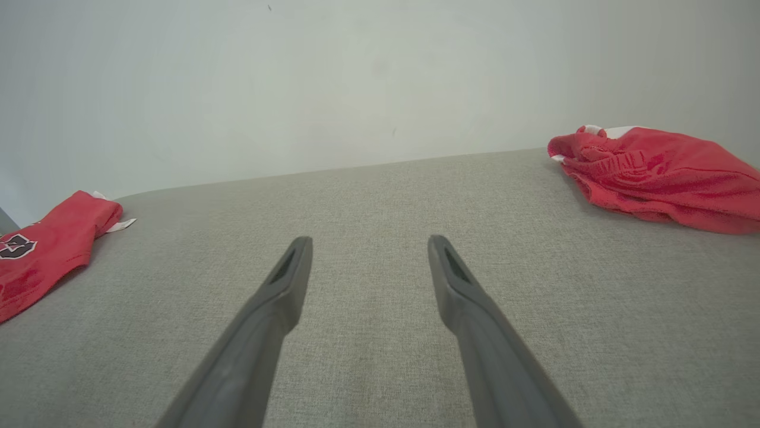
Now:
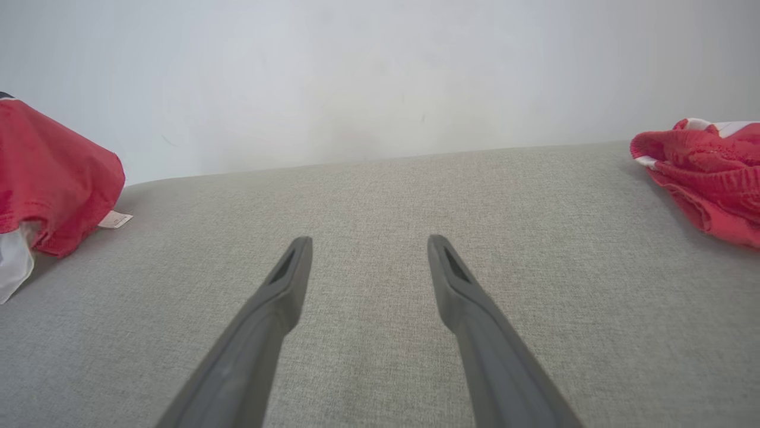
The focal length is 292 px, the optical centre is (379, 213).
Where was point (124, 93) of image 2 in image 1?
[117, 111]
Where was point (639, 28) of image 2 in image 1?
[564, 56]
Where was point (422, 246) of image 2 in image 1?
[393, 225]
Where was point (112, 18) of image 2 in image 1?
[109, 43]
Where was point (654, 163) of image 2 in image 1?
[563, 159]
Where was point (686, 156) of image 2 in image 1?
[579, 151]
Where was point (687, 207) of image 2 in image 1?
[582, 188]
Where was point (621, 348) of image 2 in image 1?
[526, 276]
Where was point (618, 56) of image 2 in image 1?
[549, 79]
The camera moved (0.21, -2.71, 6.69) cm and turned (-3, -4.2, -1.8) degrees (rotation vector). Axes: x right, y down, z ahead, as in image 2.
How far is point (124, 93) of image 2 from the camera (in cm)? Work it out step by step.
In image 1: (117, 111)
Lens distortion: too large to triangulate
Depth ~ 58.0 cm
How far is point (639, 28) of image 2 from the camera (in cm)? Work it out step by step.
In image 1: (564, 56)
Lens distortion: too large to triangulate
Depth ~ 36.3 cm
